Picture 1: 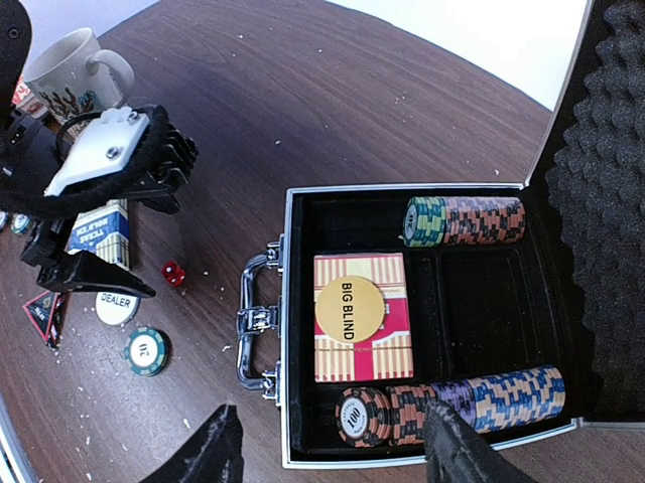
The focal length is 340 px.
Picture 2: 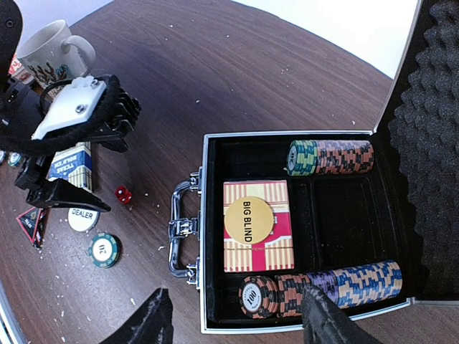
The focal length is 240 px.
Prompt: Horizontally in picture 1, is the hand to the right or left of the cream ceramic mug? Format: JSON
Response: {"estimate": "right"}

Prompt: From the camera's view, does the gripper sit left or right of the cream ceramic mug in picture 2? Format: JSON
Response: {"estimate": "right"}

